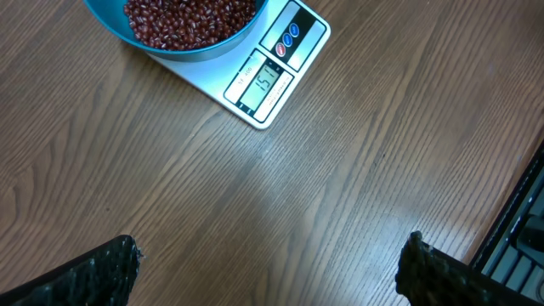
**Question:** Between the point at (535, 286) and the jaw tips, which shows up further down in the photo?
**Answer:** the point at (535, 286)

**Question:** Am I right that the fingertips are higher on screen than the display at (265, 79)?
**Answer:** no

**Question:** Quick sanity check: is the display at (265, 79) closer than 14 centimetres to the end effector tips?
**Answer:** no

